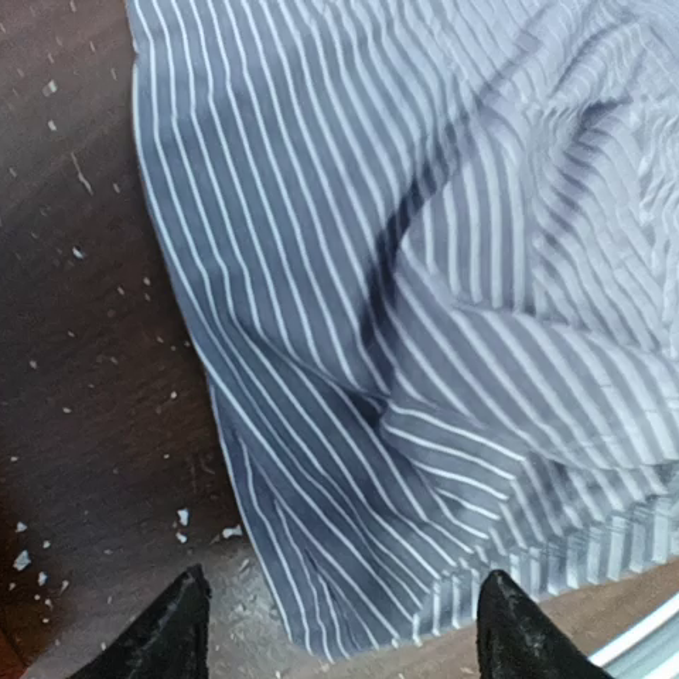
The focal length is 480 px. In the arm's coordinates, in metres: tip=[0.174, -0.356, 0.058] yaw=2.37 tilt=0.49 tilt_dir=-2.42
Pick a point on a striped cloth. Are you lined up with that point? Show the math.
Striped cloth: pixel (466, 236)
Where the gripper would land: (336, 533)
Offset right in the picture ~ 0.040 m
Offset up in the picture ~ 0.089 m
Picture right, in the arm's axes = (cos(yaw), sin(yaw)) = (cos(2.37), sin(2.37)) = (-0.717, 0.697)
Picture up, in the arm's axes = (-sin(yaw), cos(yaw)) = (-0.697, -0.717)
Move = offset right * picture right + offset up * picture up = 0.040 * (-0.717, 0.697) + 0.089 * (-0.697, -0.717) = (-0.091, -0.036) m
Target = tip + move = (0.174, -0.356) + (-0.091, -0.036) = (0.083, -0.392) m
Length of the move = sqrt((-0.091)**2 + (-0.036)**2) = 0.098 m
Lined up (within 0.02 m)? 0.098 >= 0.02, so no
